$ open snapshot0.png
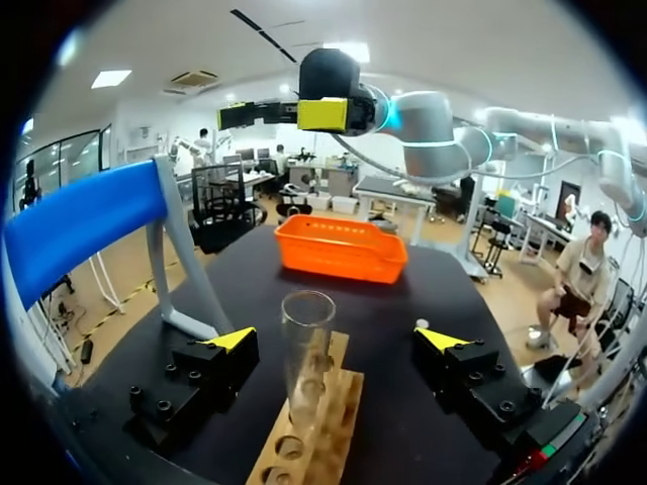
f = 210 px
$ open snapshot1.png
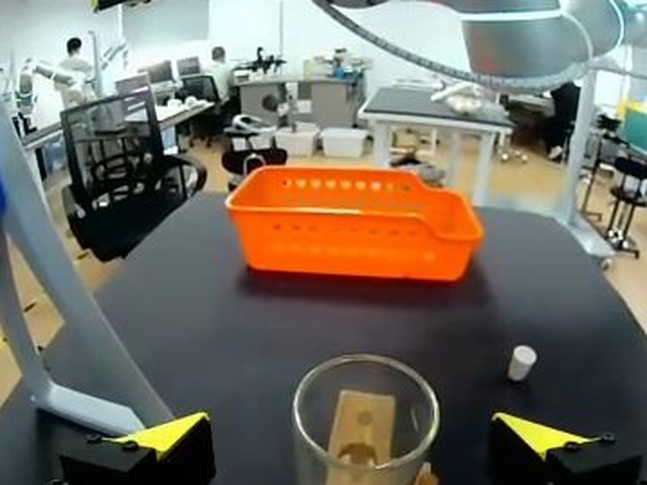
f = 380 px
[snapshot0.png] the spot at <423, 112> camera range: 0.271 m
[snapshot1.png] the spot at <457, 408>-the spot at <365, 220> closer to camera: the spot at <457, 408>
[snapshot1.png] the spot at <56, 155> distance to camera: 3.957 m
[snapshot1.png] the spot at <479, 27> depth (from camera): 0.284 m
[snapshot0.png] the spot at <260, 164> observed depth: 4.267 m
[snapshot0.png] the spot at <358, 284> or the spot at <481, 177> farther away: the spot at <481, 177>
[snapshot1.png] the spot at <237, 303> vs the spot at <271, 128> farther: the spot at <271, 128>
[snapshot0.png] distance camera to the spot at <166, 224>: 0.186 m
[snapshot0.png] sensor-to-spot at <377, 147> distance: 4.526 m
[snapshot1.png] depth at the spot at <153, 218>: 1.361 m
